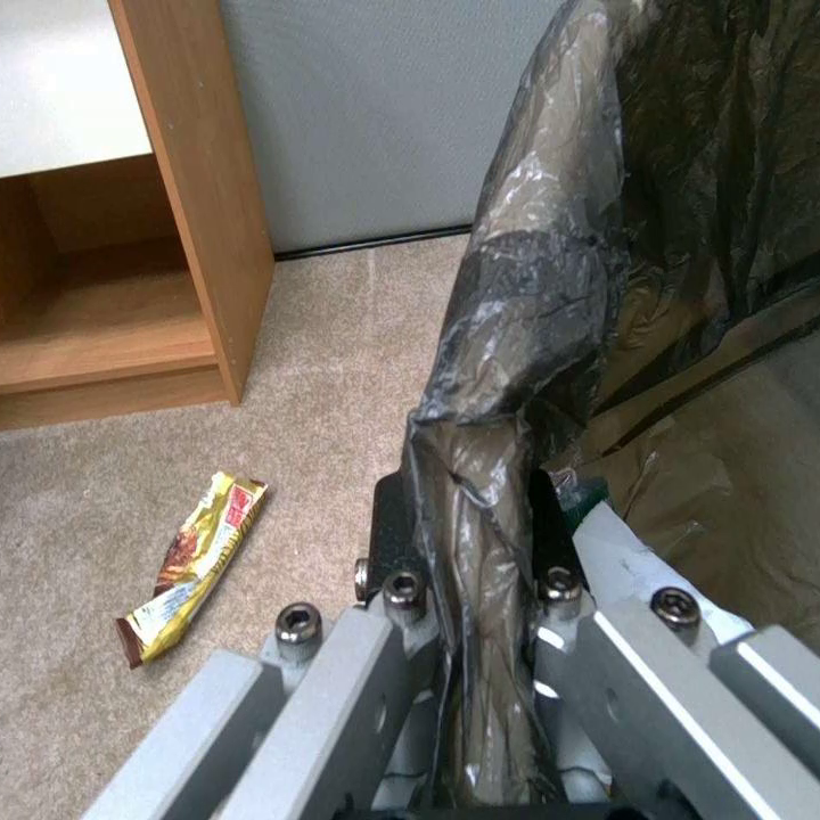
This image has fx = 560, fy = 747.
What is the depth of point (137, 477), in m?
0.625
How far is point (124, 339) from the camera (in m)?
0.695
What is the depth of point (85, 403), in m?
0.689
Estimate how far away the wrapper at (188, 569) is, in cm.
56.0
